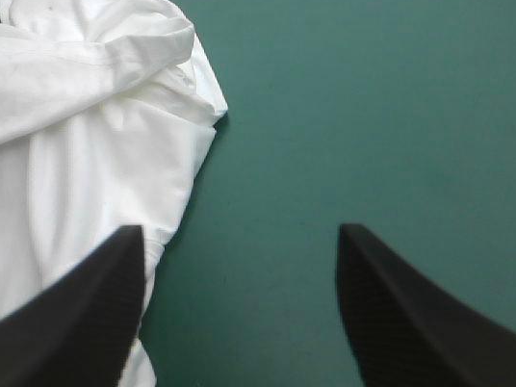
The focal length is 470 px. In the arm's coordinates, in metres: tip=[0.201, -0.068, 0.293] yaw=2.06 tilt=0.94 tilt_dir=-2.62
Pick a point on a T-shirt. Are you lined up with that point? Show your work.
T-shirt: at (81, 127)
Where the gripper would land if it went straight down: (260, 373)
Offset right in the image ≈ -0.145 m
Offset up in the image ≈ 0.190 m
Image right, in the arm's axes = (cos(yaw), sin(yaw)) = (cos(2.06), sin(2.06)) = (-0.470, 0.883)
Image up, in the arm's axes = (-sin(yaw), cos(yaw)) = (-0.883, -0.470)
Move = offset right * image right + offset up * image up = -0.145 * (-0.470, 0.883) + 0.190 * (-0.883, -0.470) = (-0.100, -0.217) m
Goal = tip + move = (0.201, -0.068) + (-0.100, -0.217) = (0.101, -0.285) m
Distance to move = sqrt((-0.100)^2 + (-0.217)^2) = 0.239 m
Lined up (within 0.02 m)? 0.239 >= 0.02, so no
